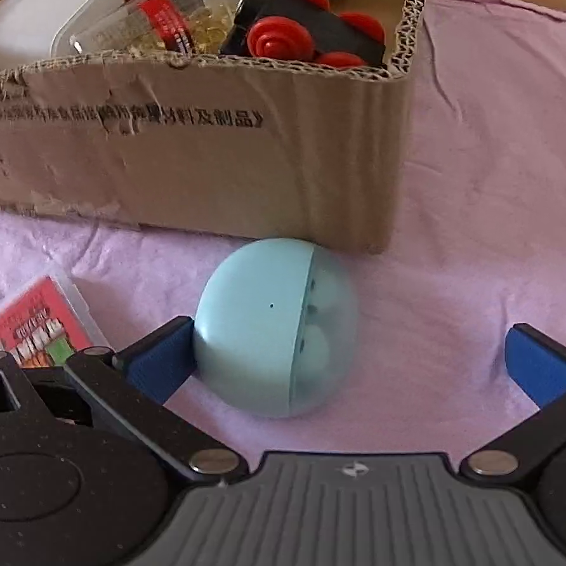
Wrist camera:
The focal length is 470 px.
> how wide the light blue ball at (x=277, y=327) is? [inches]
1.9 inches
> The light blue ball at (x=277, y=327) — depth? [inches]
5.2 inches
